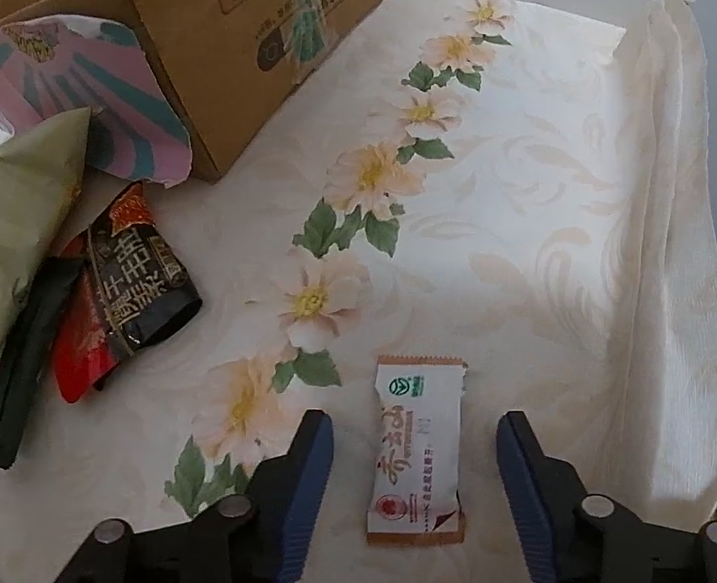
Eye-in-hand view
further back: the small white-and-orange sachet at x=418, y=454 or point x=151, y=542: The small white-and-orange sachet at x=418, y=454.
